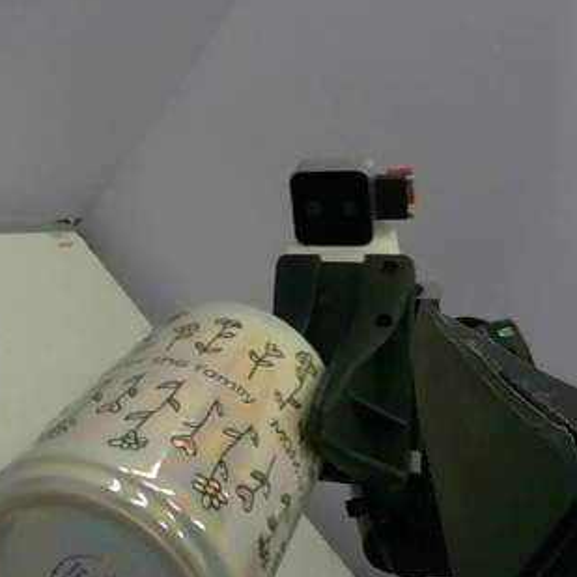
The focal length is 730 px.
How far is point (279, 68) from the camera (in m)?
0.991
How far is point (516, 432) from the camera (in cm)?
9.6
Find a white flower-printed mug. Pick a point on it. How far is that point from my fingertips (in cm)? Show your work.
Where the fingertips would meet: pixel (191, 350), depth ≈ 14.8 cm
White flower-printed mug: pixel (135, 533), depth ≈ 18.1 cm
Ahead = object depth - fingertip depth = 18.1 - 14.8 = 3.3 cm
Right of the fingertips ≈ -1.6 cm
Down from the fingertips ≈ 5.1 cm
Distance = √(ahead² + right² + down²) = √(3.3² + (-1.6)² + 5.1²) = 6.3 cm
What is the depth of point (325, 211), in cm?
37.0
